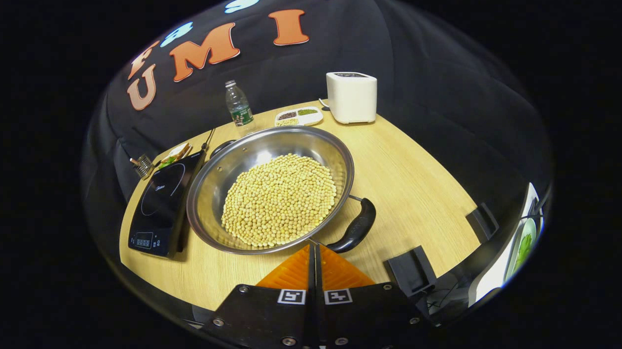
Camera distance of point x=180, y=163? Give it in cm.
31.3 cm
Camera distance of point x=389, y=287? Give it in cm.
5.8 cm
Camera distance of point x=256, y=137? Give it in cm.
29.4 cm
Camera distance of point x=355, y=214? Give it in cm.
21.4 cm
Camera distance of point x=379, y=85? Give it in cm.
65.6 cm
